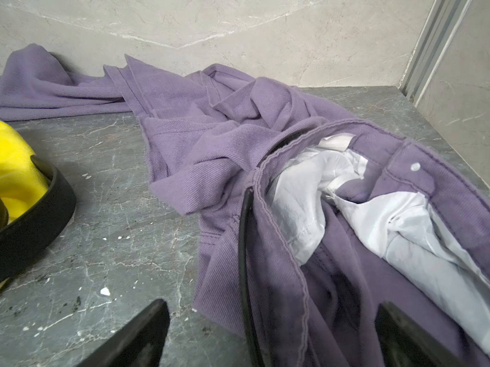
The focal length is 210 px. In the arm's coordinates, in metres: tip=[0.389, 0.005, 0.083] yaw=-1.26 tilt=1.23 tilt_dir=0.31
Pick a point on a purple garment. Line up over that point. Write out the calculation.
Purple garment: at (227, 123)
Where the gripper would land: (276, 329)
Gap right in the image ≈ -0.050 m
Gap up in the image ≈ 0.157 m
Image right, in the arm's axes = (cos(yaw), sin(yaw)) = (cos(-1.26), sin(-1.26)) = (0.306, -0.952)
Image up, in the arm's axes = (-sin(yaw), cos(yaw)) = (0.952, 0.306)
Move = gap right × image right + gap up × image up = -0.050 × (0.306, -0.952) + 0.157 × (0.952, 0.306) = (0.134, 0.096) m
Goal = tip + move = (0.389, 0.005) + (0.134, 0.096) = (0.523, 0.101) m
Distance to move = √(0.134² + 0.096²) = 0.165 m
Lined up before the move (within 0.02 m)? 0.165 ≥ 0.02, so no
